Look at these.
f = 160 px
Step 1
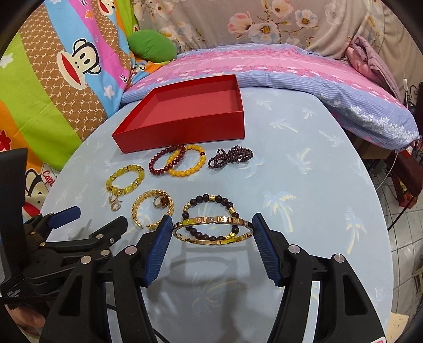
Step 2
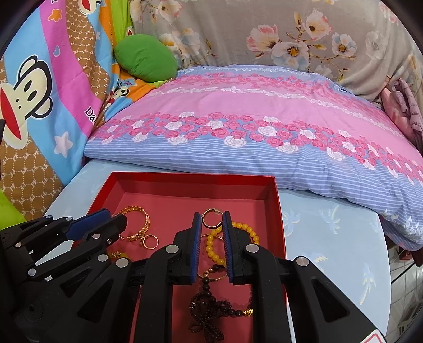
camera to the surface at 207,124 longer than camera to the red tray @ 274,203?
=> yes
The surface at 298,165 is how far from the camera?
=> 21.4cm
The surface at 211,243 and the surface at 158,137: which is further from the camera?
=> the surface at 158,137
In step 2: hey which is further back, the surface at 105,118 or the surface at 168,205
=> the surface at 105,118
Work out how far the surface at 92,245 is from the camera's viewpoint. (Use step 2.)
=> 7.8cm
